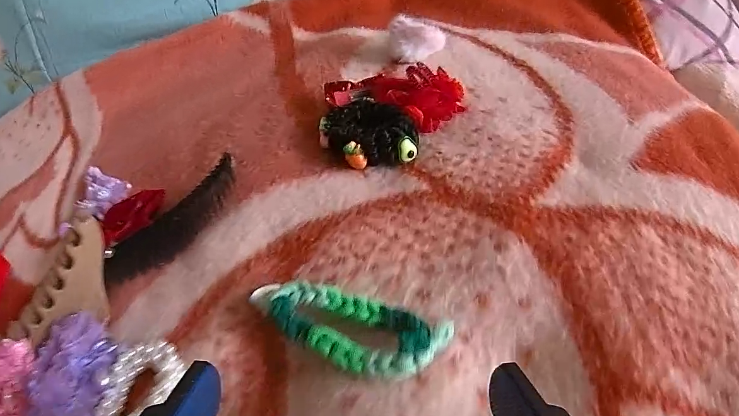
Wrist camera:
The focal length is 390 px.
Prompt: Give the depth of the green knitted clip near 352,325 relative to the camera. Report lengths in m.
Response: 0.174

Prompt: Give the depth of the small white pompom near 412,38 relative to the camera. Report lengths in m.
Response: 0.295

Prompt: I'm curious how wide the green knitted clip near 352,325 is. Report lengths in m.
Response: 0.035

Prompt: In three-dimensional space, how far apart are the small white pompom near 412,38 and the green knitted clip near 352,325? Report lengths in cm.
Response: 25.7

